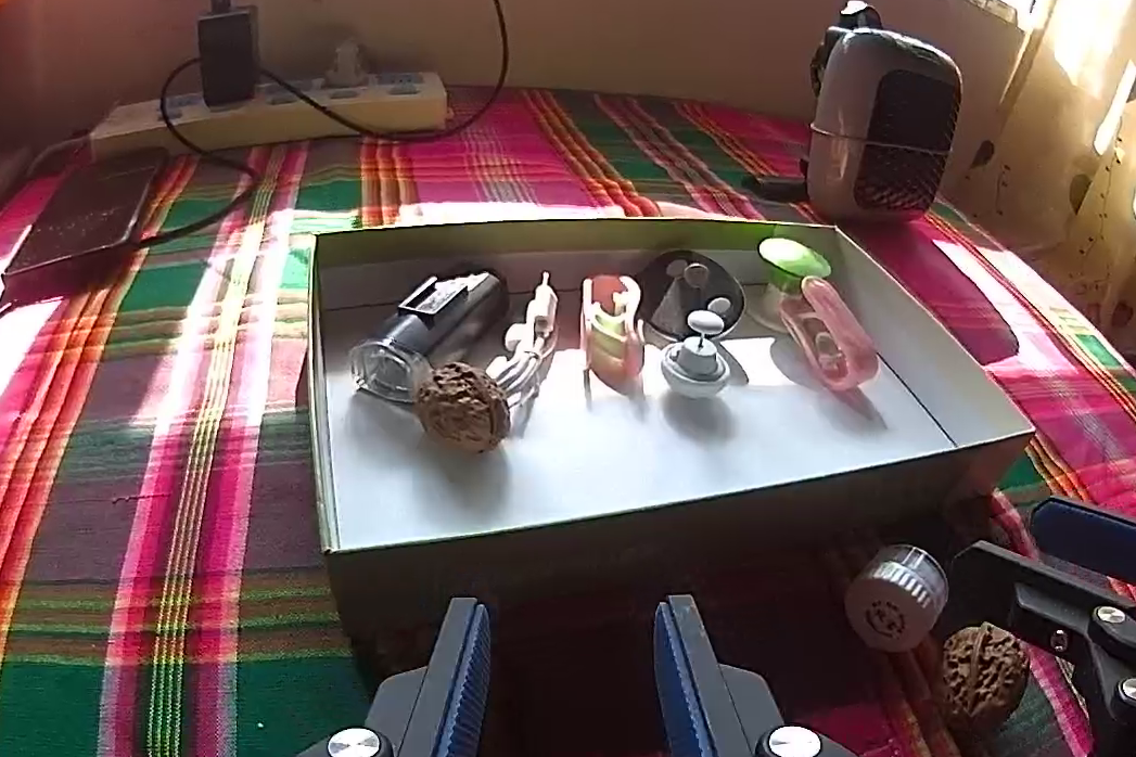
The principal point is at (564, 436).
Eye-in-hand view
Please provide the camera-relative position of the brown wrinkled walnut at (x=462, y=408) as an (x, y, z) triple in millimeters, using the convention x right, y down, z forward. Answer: (-31, -11, 191)
